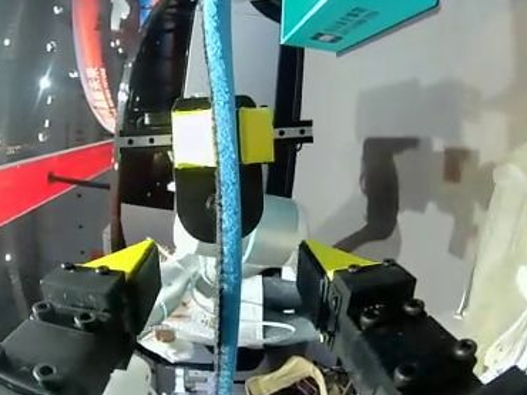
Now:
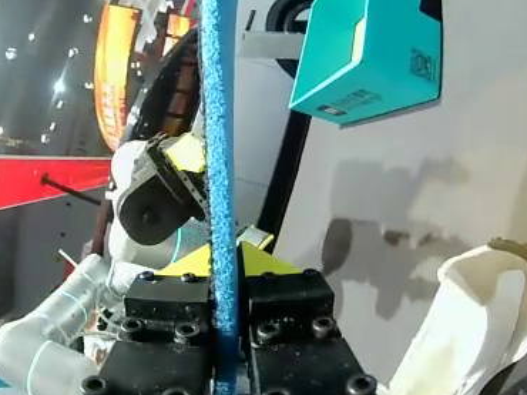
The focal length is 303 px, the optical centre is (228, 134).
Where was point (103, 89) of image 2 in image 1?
[88, 74]
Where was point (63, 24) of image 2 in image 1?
[35, 22]
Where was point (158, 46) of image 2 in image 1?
[134, 19]
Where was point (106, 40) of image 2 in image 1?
[81, 26]
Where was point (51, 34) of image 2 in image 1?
[26, 34]
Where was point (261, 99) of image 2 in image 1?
[243, 47]
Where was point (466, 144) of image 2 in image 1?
[478, 47]
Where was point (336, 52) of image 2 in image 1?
out of view
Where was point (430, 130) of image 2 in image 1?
[436, 40]
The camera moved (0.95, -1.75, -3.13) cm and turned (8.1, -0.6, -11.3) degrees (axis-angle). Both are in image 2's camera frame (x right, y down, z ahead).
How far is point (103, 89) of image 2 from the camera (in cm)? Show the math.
Same point in image 1: (88, 74)
Lens distortion: too large to triangulate
Estimated depth ≈ 643.1 cm
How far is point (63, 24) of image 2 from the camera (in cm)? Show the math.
Same point in image 1: (35, 22)
Lens distortion: too large to triangulate
Estimated depth ≈ 548.1 cm
